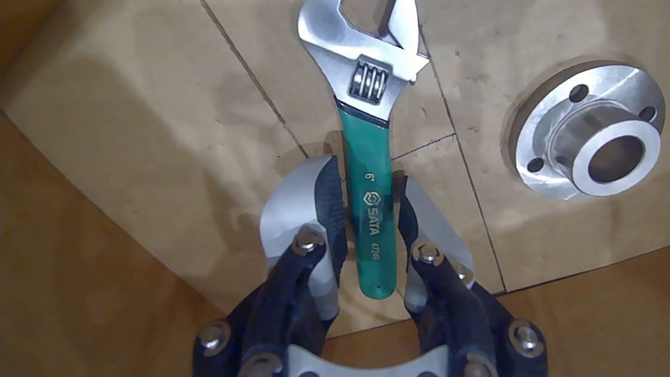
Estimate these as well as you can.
1. From this photo, how wide is the round metal flange at pixel (588, 131) (centimetres)?
6.2 centimetres
2. For this image, determine the depth of the round metal flange at pixel (588, 131). (Unit: centimetres)
9.4 centimetres
3. What's the range from the camera to the adjustable wrench at pixel (364, 104) (centimetres)?
10.8 centimetres
